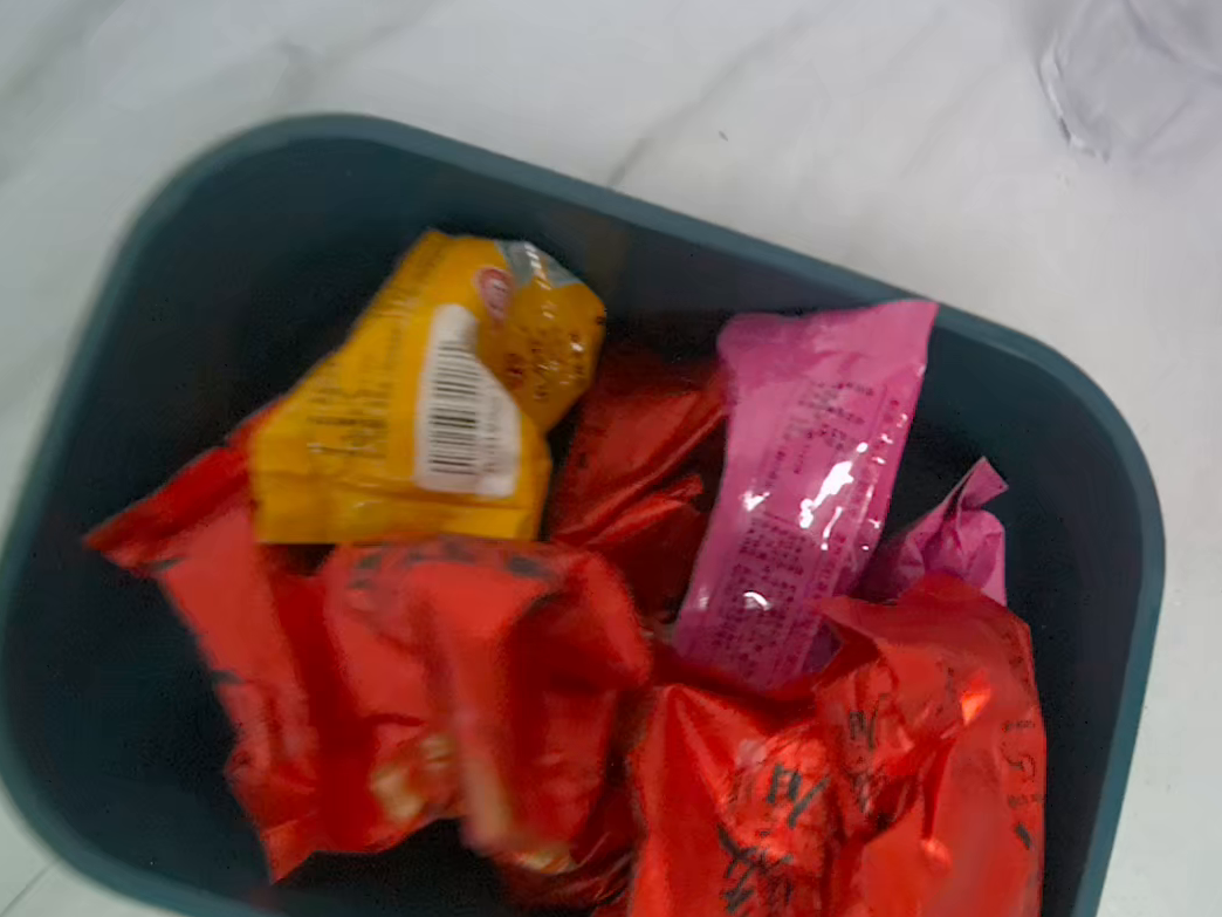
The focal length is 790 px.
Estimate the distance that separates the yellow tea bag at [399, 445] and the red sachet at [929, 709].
114 millimetres
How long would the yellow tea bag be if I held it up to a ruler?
67 millimetres
